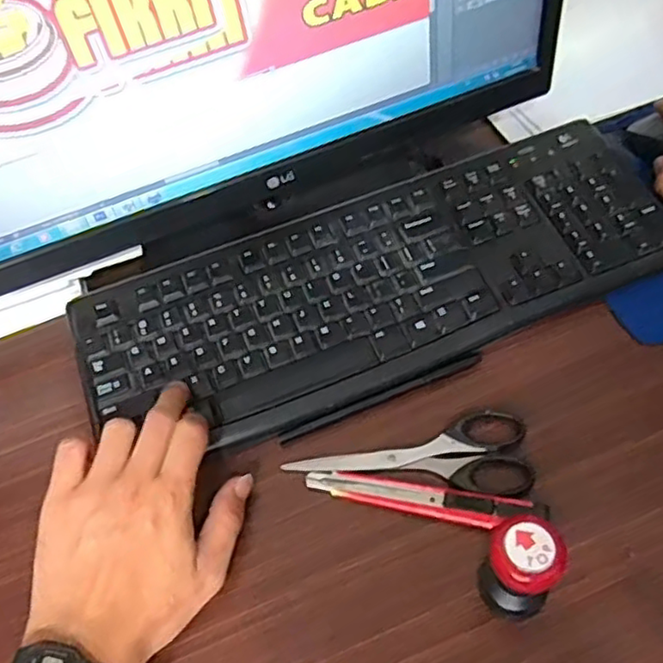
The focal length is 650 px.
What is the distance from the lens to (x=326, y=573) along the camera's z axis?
1.257 ft

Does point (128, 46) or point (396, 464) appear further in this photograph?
point (396, 464)

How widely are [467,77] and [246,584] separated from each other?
366 mm

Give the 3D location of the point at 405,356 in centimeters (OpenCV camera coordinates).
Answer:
(5.0, 1.7, 45.0)

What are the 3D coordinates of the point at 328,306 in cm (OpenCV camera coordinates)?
(-0.3, -1.8, 46.7)

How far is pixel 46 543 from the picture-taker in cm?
35.3

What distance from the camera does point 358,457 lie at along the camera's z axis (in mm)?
423

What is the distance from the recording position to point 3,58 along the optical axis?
0.338 m

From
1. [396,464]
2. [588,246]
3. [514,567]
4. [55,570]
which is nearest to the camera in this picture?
[514,567]

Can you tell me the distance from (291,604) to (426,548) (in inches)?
3.32

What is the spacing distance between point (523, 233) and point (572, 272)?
0.046 meters

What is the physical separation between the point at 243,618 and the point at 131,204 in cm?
26.8

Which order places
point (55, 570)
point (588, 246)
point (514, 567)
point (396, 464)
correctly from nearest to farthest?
point (514, 567) < point (55, 570) < point (396, 464) < point (588, 246)

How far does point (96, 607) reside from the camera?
33.6 cm

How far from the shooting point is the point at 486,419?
422 mm

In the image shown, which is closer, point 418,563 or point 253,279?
point 418,563

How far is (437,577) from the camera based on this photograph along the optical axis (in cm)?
37.5

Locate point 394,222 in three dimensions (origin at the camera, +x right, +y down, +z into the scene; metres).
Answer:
(0.047, -0.084, 0.501)

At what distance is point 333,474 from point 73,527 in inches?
6.15

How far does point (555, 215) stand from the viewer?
1.621 ft

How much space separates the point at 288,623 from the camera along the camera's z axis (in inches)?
14.56

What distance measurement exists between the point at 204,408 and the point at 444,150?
32.2 cm

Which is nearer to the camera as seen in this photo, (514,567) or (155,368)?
(514,567)
